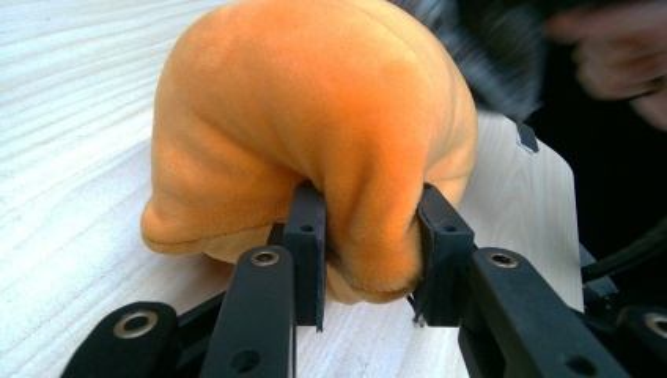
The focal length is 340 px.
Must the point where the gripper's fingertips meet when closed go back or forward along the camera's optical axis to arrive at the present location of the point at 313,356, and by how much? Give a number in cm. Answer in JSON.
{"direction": "forward", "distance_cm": 3.3}

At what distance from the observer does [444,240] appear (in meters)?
0.075

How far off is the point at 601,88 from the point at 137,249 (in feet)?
0.844

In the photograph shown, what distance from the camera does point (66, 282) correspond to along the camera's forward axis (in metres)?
0.127

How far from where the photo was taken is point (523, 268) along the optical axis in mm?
68

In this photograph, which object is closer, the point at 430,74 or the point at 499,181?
the point at 430,74

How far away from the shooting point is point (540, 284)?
63 millimetres

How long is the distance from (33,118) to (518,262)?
0.685 feet

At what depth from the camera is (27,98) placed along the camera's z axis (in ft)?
0.548

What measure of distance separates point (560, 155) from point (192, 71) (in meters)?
0.463

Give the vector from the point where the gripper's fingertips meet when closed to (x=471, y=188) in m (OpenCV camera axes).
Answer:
(0.101, -0.008, 0.161)

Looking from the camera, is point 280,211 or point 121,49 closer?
point 280,211

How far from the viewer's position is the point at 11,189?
0.139m

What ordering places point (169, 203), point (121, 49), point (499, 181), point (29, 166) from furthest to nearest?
1. point (499, 181)
2. point (121, 49)
3. point (29, 166)
4. point (169, 203)

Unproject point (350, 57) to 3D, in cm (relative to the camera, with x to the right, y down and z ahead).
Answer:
(0.4, -2.8, 7.3)

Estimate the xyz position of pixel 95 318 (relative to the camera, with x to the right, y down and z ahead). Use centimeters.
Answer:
(-8.7, 4.7, 12.4)

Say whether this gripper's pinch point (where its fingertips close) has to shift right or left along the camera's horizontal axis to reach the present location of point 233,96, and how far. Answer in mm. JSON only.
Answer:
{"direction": "left", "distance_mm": 34}

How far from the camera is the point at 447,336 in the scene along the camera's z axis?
17.9 cm

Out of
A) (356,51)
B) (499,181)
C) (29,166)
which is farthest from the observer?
(499,181)

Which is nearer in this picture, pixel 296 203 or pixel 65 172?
pixel 296 203

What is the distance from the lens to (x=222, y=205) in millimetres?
98

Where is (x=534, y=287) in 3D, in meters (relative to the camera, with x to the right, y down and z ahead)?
(0.037, 0.018, 0.062)

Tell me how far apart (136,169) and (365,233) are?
137mm

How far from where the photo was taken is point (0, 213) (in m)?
0.132

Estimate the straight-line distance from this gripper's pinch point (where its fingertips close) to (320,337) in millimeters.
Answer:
72

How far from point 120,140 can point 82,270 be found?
0.071 metres

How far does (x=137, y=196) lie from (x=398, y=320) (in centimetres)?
14.1
